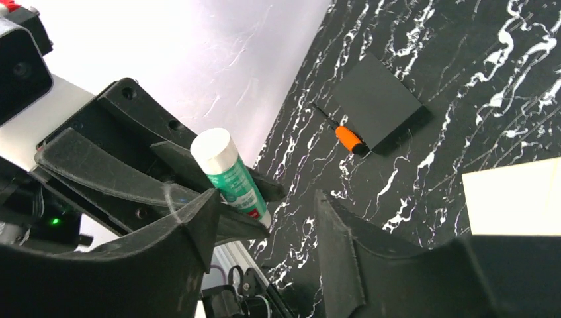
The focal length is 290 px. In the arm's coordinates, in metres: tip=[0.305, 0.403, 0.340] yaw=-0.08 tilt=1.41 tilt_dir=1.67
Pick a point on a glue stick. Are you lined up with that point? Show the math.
Glue stick: pixel (215, 152)
Where the gripper would land if lowered vertically: (471, 251)
Gap right in the picture ≈ 0.005 m, ignoring height (the point only appears left of the landing spot because of the viewpoint)
Gap up in the picture ≈ 0.011 m
Picture right, in the arm's axes = (cos(yaw), sin(yaw)) = (cos(-0.08), sin(-0.08)) = (0.997, -0.080)
Picture up, in the arm's axes = (-sin(yaw), cos(yaw)) = (0.080, 0.997)
Move = gap right × picture right + gap up × picture up = 0.005 × (0.997, -0.080) + 0.011 × (0.080, 0.997) = (0.006, 0.011) m
Goal = tip + move = (0.305, 0.403) + (0.006, 0.011) = (0.311, 0.414) m
Distance to move = √(0.006² + 0.011²) = 0.013 m
Lined up (within 0.02 m)? 0.013 < 0.02, so yes
